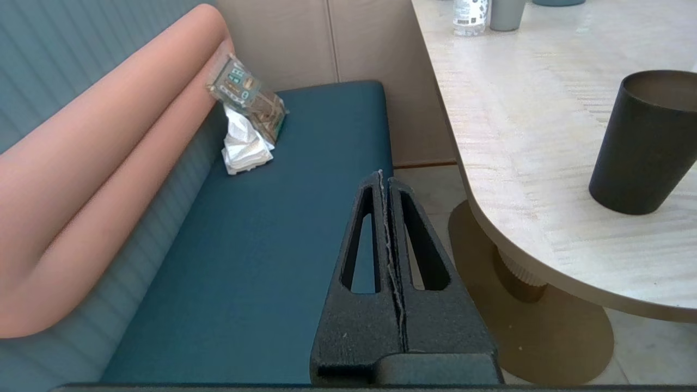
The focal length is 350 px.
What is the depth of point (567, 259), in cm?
30.7
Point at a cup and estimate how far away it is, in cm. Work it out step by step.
Location: (645, 142)
Opposite edges: (629, 214), (674, 70)
Size in the image = √((674 - 629)² + (214 - 70)²) = 151 px
Actual size ≈ 13.1 cm
Depth = focal length × actual size / size in the image = 350 × 13.1 / 151 = 30.4 cm
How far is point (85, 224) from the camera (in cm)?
55.9
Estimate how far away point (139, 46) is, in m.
0.78
